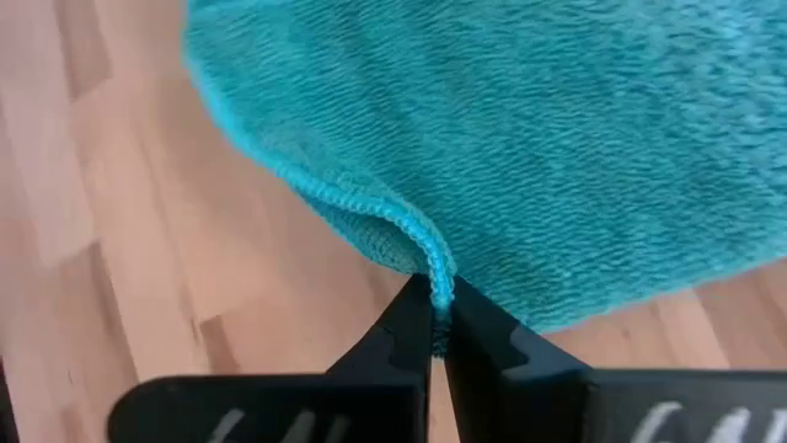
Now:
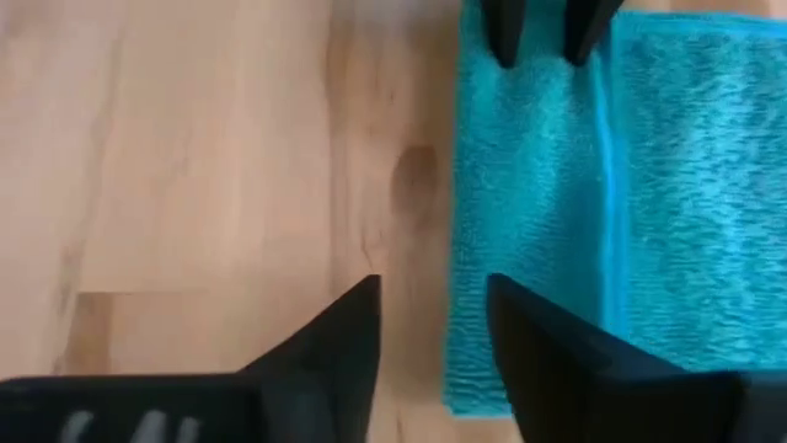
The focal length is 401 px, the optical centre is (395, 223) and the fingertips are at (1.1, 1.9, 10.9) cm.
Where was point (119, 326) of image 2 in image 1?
[232, 335]
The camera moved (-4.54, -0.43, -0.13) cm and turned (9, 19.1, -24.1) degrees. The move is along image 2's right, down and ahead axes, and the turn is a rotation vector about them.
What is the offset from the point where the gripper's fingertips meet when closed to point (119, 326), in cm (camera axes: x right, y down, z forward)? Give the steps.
In image 1: (232, 335)
Lens distortion: small
Corrected for the turn = (232, 335) rotated by (-9, -19.1, 24.1) degrees = (-30, 308)
Disparity in x = -30 - 119 = -149 px
Pixels from centre = -30 - 395 = -425 px
Depth = (focal length * move right - pixels from centre * move ahead) / disparity = (401 * (-4.54) - (-425) * (-0.13)) / (-149) = (-1820.54 - 55.25) / (-149) = -1875.79 / (-149) = 12.6 cm
Right of the camera = (x - centre x) * depth / focal length = (119 - 395) * 12.6 / 401 = -8.7 cm
Down from the camera = (y - centre y) * depth / focal length = (326 - 223) * 12.6 / 401 = 3.2 cm
From the fingertips = (right, down, depth) - fingertips = (-8.7, 3.2, 12.6) - (1.1, 1.9, 10.9) = (-9.8, 1.3, 1.7) cm
Would the fingertips close on that exact spot? no
